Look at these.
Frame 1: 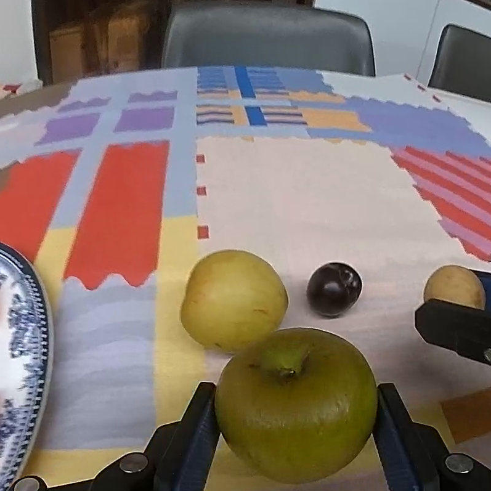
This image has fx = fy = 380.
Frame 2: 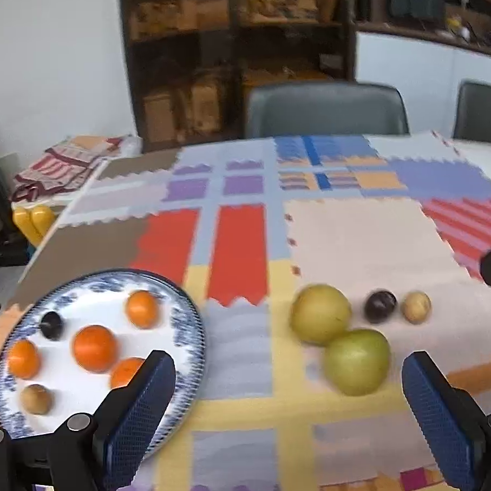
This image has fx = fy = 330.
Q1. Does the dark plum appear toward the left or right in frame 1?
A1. right

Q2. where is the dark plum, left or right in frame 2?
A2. left

